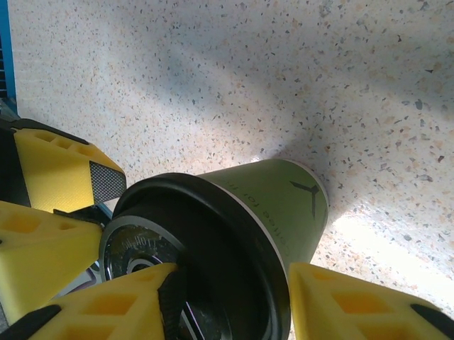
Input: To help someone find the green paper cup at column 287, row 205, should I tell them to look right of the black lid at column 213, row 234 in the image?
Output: Yes
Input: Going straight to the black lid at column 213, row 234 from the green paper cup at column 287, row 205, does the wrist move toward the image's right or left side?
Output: Left
